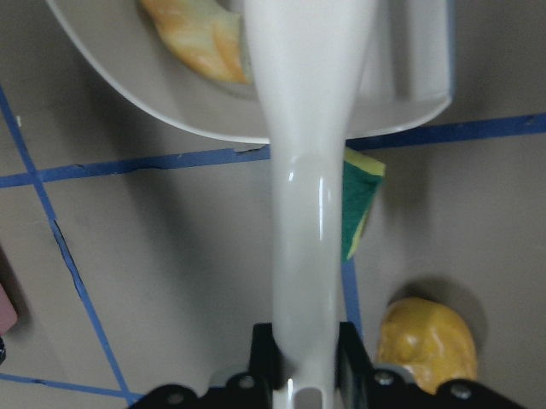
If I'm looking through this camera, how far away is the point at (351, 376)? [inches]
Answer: 4.9 in
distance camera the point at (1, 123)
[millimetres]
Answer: 295 mm
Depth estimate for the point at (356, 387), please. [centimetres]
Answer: 12.1 cm
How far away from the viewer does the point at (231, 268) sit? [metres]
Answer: 0.290 m
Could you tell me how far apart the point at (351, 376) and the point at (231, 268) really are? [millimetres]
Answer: 175 mm
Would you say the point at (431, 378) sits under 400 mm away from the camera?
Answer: yes
